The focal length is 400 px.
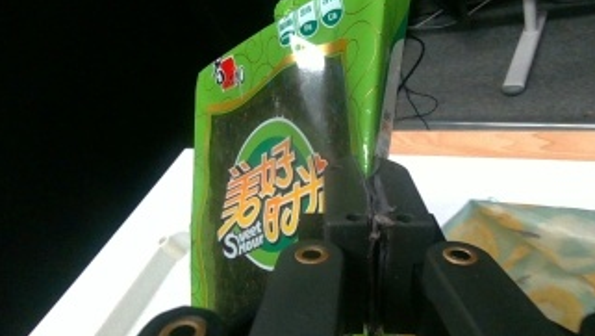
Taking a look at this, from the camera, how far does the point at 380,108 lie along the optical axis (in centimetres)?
9.7

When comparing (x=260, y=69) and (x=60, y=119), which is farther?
(x=60, y=119)

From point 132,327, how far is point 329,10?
473mm

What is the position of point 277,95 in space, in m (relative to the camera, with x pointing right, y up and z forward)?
(-0.007, 0.024, 0.138)

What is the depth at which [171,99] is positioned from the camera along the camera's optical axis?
4.681ft

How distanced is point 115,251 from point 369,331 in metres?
0.59

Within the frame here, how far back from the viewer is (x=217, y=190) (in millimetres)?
170

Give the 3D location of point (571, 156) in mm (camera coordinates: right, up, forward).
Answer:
(282, 11, 395)

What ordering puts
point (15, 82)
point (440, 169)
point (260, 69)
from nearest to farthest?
point (260, 69)
point (440, 169)
point (15, 82)

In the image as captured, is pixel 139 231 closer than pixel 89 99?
Yes

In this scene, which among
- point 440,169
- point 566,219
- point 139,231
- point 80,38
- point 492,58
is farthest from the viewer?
point 492,58

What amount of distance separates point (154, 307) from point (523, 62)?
4.728 feet

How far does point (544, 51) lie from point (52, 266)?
5.752 feet

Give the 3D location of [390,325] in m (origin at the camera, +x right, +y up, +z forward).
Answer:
(0.019, -0.032, 0.079)

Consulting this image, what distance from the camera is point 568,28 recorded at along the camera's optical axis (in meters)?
1.46

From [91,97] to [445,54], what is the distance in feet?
4.42

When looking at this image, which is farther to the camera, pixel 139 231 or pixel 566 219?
pixel 139 231

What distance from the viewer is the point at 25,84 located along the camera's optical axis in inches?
42.04

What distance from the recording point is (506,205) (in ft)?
0.77

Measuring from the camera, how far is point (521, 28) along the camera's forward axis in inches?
62.18

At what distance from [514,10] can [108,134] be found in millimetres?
1670

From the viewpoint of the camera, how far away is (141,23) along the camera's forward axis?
130.9 centimetres

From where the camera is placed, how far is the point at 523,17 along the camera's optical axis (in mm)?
1626
